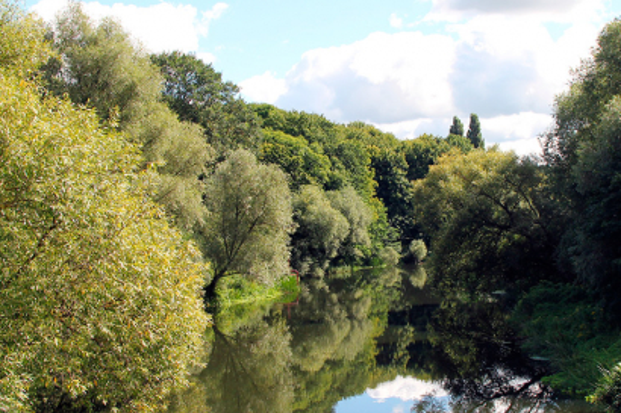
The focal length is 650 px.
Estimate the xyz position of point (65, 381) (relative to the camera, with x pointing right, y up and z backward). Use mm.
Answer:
(-4104, -2986, -11322)

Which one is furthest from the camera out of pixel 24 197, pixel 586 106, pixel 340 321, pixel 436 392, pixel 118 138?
pixel 340 321

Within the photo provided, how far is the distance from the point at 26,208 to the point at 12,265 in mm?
896

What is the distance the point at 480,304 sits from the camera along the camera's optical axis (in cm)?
3782

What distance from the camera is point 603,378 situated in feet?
52.4

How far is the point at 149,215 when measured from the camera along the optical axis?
1285 centimetres

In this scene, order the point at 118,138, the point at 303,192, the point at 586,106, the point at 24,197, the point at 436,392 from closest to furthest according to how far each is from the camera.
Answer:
the point at 24,197 < the point at 118,138 < the point at 436,392 < the point at 586,106 < the point at 303,192

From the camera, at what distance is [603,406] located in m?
15.1

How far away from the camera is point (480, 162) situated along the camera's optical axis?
36.9 m

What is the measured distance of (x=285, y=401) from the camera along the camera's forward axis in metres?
19.7

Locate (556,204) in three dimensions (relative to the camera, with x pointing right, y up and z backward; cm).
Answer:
(1179, 8, -3004)

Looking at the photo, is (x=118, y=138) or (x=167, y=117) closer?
(x=118, y=138)

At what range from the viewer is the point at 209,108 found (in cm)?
4776

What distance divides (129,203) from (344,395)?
36.9 ft

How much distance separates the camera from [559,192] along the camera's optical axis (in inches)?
1133

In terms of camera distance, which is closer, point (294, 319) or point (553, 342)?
point (553, 342)

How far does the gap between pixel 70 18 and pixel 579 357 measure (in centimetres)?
2321

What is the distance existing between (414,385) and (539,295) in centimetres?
1067

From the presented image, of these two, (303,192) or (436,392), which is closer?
(436,392)

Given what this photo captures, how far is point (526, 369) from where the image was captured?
21.3m

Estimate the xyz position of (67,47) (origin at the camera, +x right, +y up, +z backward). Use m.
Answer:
(-9.46, 6.21, -27.07)

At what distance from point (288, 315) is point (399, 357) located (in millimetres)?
12805

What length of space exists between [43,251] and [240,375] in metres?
13.7
